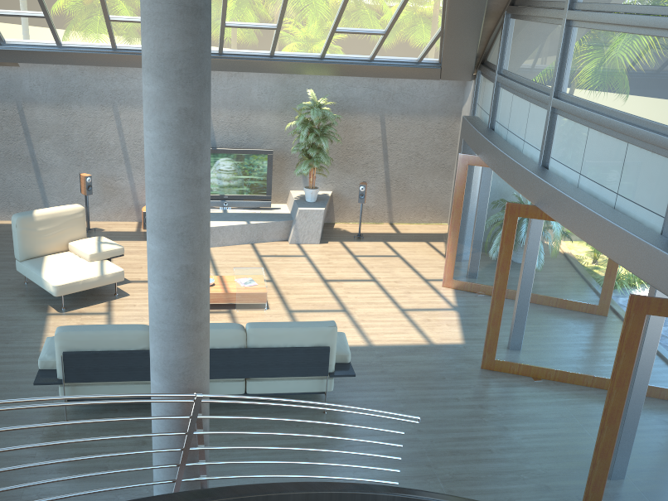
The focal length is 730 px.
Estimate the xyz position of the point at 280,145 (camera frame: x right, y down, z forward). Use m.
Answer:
(-0.93, -1.83, 12.83)

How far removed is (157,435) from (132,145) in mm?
8790

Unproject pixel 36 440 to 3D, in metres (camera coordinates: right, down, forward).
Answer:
(-2.69, 1.73, 6.53)

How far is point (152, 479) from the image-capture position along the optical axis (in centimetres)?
612

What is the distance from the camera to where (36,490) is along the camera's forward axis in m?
5.88

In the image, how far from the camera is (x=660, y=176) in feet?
19.9

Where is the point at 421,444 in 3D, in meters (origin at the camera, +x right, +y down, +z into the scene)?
(0.83, 1.83, 6.91)

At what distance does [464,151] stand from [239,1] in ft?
13.3

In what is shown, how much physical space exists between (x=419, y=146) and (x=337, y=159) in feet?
4.93

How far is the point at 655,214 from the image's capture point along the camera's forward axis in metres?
6.11

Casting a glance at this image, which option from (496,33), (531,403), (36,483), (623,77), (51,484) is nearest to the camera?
(36,483)

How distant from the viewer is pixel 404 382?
8.01 meters

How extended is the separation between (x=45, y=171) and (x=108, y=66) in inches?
92.2

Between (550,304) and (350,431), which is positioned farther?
(550,304)

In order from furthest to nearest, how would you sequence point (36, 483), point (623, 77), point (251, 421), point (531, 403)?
point (531, 403) → point (251, 421) → point (623, 77) → point (36, 483)

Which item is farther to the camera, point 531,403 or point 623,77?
point 531,403

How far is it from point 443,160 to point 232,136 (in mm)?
3838

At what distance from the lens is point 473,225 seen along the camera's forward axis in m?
10.4

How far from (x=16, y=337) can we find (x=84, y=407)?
1861 mm

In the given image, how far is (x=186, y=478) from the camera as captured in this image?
4831mm

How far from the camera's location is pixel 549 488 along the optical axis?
6.41m

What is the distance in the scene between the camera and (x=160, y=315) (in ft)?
14.6

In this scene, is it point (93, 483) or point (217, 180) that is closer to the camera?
point (93, 483)
